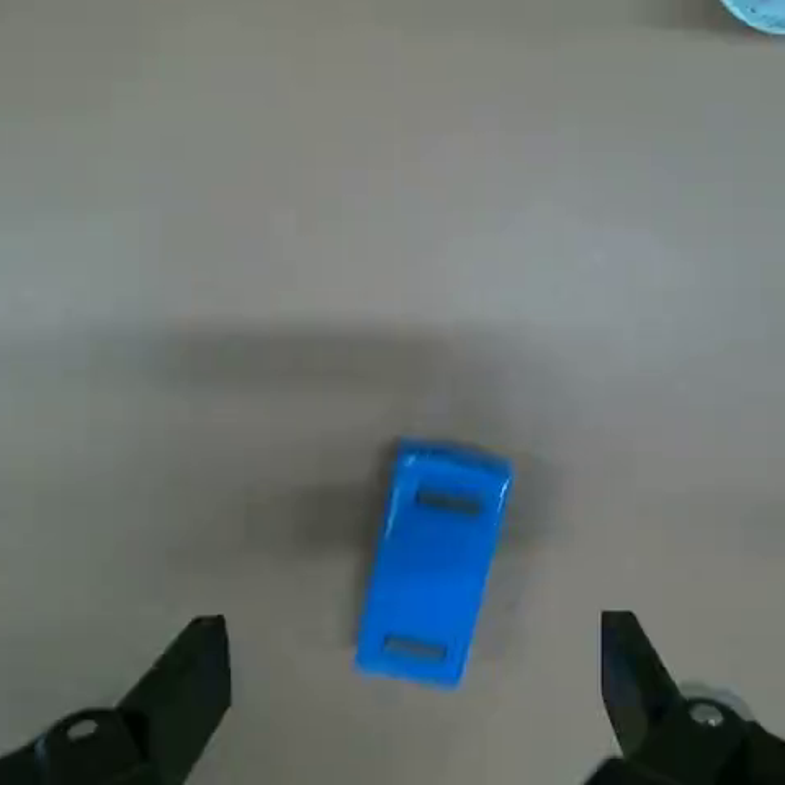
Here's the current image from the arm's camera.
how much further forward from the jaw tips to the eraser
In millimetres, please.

130 millimetres

